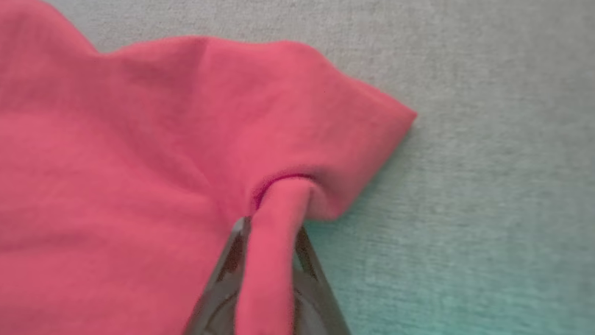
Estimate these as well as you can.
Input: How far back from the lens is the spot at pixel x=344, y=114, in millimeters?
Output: About 108 mm from the camera.
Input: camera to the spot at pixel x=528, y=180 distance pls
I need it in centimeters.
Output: I'd say 10.8 cm.
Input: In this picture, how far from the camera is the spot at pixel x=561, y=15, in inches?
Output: About 6.0 in.
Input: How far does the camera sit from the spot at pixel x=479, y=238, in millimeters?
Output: About 99 mm.
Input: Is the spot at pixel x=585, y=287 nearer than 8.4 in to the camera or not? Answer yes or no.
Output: Yes
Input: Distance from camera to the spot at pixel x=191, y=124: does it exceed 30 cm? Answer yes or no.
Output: No
